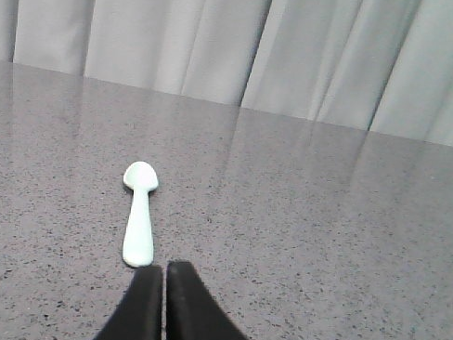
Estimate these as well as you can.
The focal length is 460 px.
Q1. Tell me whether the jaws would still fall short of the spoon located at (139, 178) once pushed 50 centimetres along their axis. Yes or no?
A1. No

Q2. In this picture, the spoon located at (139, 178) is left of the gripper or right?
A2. That's left.

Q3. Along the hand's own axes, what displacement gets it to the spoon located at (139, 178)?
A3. The gripper should go 1.4 centimetres to the left, 8.3 centimetres down and 29.0 centimetres forward.

